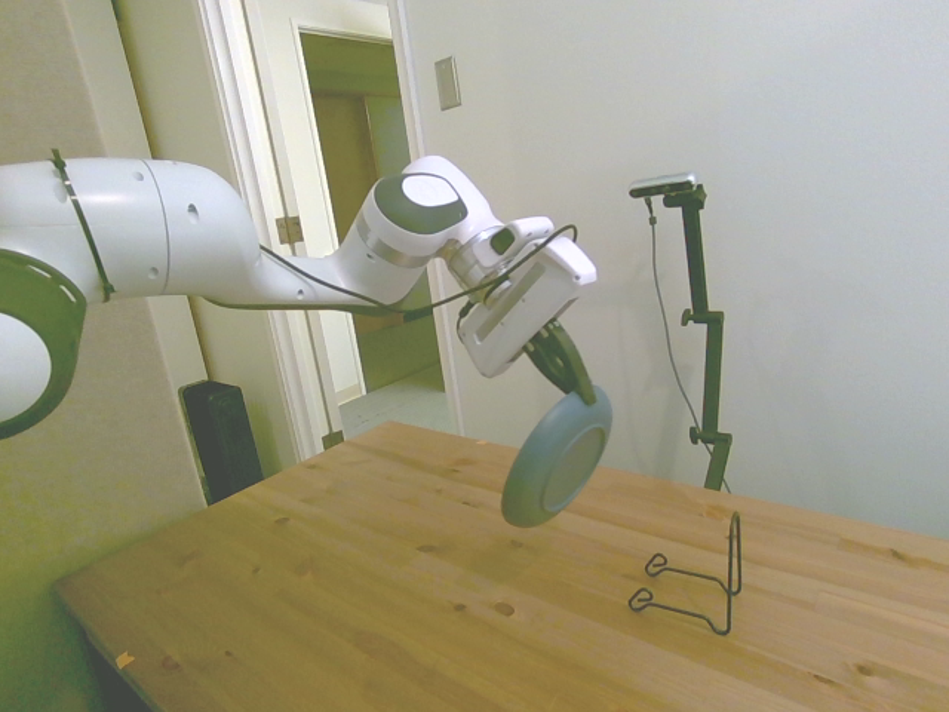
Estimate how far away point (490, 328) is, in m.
0.697
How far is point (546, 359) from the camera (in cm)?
65.9
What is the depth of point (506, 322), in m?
0.676
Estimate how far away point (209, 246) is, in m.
0.469
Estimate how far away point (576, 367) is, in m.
0.644
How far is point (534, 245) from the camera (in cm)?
61.3
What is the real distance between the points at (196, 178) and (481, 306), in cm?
33.6
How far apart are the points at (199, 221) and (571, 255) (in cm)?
34.9
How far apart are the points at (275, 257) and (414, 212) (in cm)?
15.8
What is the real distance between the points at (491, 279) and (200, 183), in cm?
31.2
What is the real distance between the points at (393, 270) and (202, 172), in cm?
21.9
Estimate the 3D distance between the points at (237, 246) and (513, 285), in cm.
29.6
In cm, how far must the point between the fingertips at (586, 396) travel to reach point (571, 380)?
2.6
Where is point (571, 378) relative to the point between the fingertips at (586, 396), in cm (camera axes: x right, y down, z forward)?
-1.7, -2.0, -0.6
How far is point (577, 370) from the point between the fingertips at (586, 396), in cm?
3.2
